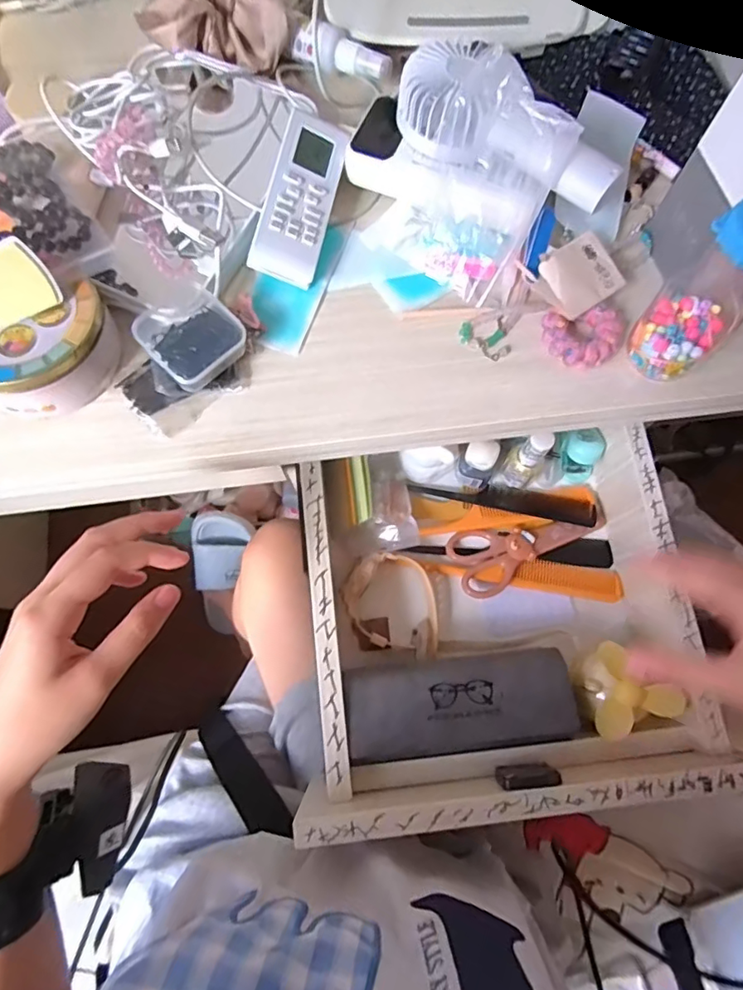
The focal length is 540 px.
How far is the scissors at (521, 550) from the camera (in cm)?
45.4
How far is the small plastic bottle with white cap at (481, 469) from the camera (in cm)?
44.3
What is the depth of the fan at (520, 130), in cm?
35.3
